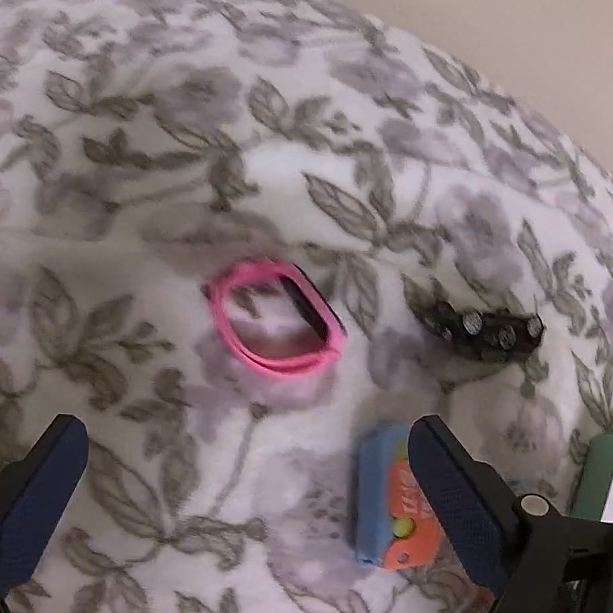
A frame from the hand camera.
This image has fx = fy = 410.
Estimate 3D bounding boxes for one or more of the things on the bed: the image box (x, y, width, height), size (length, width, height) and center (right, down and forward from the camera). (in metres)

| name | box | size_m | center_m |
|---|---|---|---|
| black hair clip | [412, 301, 133, 62] | [0.074, 0.025, 0.032] | [0.093, 0.017, 0.208] |
| pink wristband | [207, 258, 139, 121] | [0.063, 0.048, 0.017] | [-0.016, 0.006, 0.196] |

